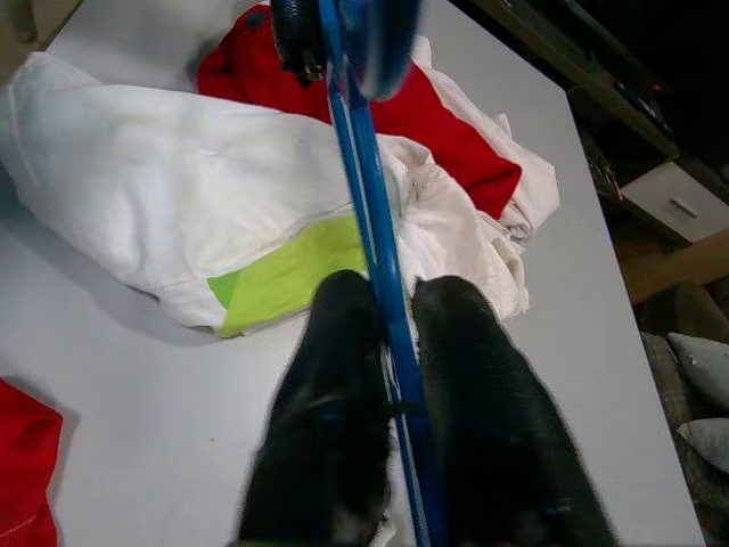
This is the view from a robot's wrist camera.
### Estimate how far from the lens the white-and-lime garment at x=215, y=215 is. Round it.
0.28 m or so.

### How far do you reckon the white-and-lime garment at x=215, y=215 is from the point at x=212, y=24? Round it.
approx 0.23 m

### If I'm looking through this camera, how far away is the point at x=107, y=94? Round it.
Somewhere near 0.26 m.

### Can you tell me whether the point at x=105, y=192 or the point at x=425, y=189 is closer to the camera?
That would be the point at x=105, y=192.

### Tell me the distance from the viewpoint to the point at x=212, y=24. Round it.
0.41 m from the camera.

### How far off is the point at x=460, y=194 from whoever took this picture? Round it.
0.37 m, roughly.

